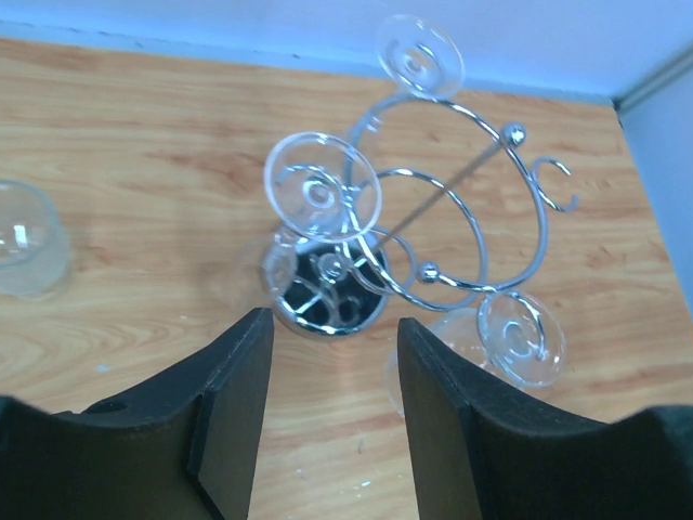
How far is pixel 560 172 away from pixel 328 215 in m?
0.573

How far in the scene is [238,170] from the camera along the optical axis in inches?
20.37

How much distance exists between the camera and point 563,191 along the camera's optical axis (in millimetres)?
707

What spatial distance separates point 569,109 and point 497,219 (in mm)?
288

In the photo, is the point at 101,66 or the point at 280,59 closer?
the point at 101,66

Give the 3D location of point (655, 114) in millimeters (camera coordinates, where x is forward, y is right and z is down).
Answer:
(826, 541, -255)

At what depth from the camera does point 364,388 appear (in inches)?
19.29

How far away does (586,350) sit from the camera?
0.620 metres

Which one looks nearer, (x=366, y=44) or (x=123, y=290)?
(x=123, y=290)

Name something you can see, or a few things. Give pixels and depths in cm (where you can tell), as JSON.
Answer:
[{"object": "rack", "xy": [432, 232], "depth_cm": 59.0}, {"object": "clear tumbler", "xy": [8, 239]}]

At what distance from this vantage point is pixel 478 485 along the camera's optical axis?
0.063m

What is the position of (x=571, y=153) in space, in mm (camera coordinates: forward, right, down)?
(743, 353, -168)

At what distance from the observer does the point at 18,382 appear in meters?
0.379

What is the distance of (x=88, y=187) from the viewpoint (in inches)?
17.74

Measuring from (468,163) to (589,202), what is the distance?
22.0 cm

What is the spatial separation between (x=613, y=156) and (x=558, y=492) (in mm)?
867

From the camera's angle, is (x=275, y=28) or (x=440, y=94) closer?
(x=440, y=94)

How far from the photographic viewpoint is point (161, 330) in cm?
43.4
